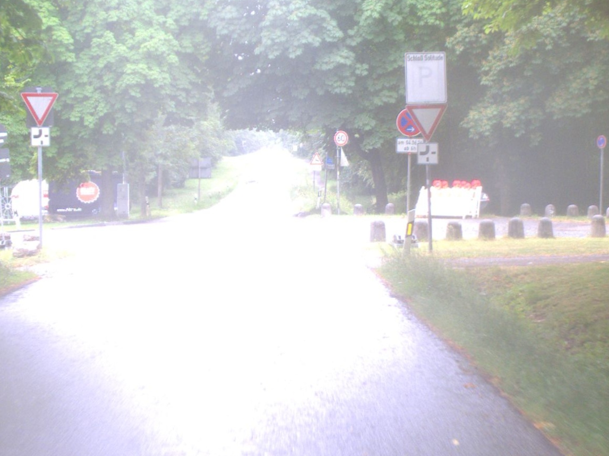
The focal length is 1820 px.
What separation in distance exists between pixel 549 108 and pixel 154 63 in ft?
51.7

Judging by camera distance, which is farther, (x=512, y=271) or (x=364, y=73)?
(x=364, y=73)

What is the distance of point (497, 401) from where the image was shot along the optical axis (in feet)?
42.9

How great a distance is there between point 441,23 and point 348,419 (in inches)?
2430

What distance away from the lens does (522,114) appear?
7002 centimetres

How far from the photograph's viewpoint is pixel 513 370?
592 inches

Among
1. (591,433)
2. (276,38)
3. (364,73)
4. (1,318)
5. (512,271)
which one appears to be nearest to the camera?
(591,433)

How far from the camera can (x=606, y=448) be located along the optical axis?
10901 millimetres

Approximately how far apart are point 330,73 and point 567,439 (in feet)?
209

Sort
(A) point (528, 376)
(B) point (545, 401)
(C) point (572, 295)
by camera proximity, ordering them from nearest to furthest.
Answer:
1. (B) point (545, 401)
2. (A) point (528, 376)
3. (C) point (572, 295)

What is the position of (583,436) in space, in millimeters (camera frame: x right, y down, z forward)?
(1758, 1303, 11473)

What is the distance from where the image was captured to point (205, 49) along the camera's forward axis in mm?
75198

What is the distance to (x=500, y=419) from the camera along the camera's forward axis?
11.8 metres

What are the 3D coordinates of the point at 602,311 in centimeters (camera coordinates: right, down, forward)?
(402, 112, 2451)

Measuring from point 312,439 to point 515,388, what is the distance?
3842 mm

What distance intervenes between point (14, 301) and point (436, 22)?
50619 millimetres

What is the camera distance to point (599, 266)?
31931mm

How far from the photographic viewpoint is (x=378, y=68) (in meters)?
72.3

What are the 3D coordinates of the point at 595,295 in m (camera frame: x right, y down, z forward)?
(4.32, 1.00, 26.94)

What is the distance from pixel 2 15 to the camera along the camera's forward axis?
2886cm

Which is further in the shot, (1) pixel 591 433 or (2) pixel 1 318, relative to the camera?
(2) pixel 1 318

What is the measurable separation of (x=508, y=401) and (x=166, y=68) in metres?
60.3
